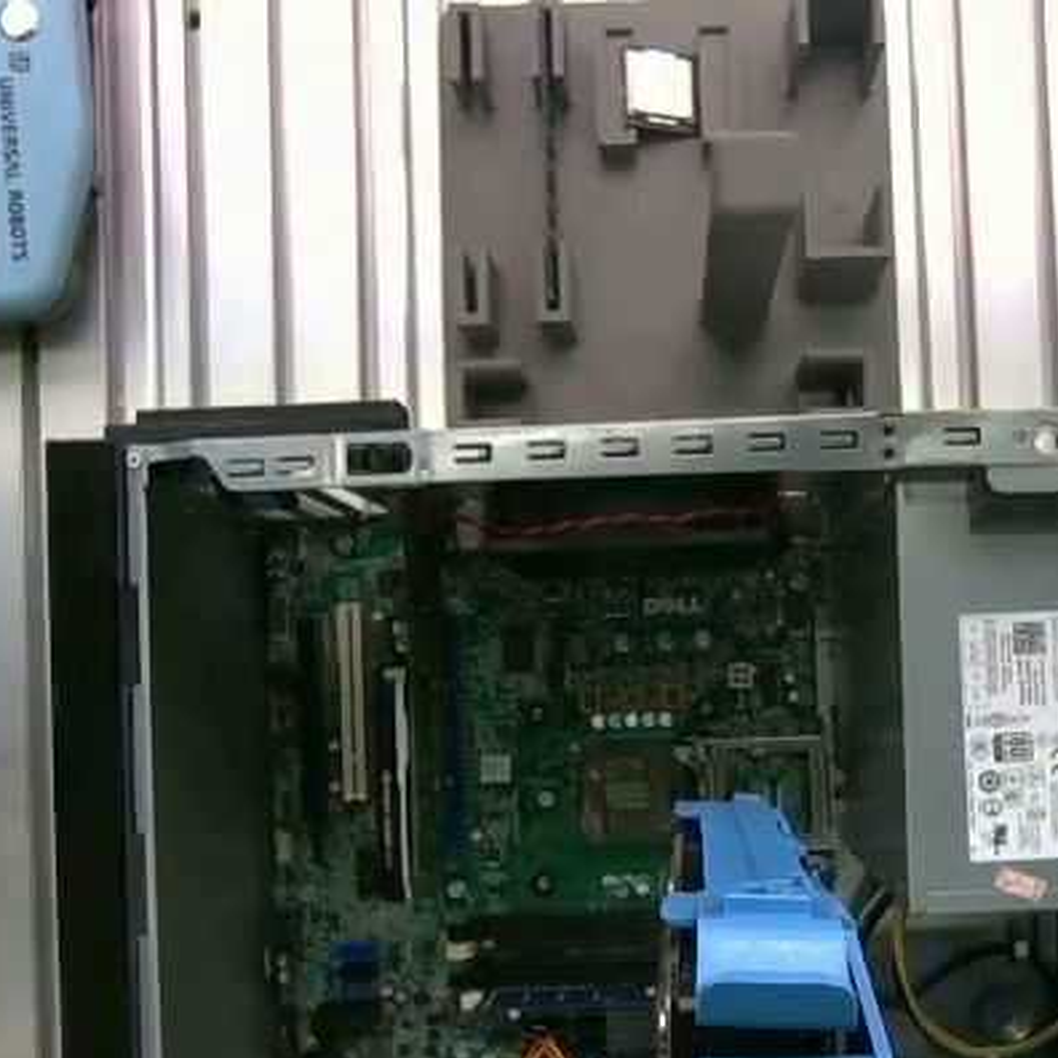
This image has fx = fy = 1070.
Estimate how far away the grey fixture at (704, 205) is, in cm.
48.7
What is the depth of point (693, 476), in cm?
32.3
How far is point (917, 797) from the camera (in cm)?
33.2
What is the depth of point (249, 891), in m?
0.43
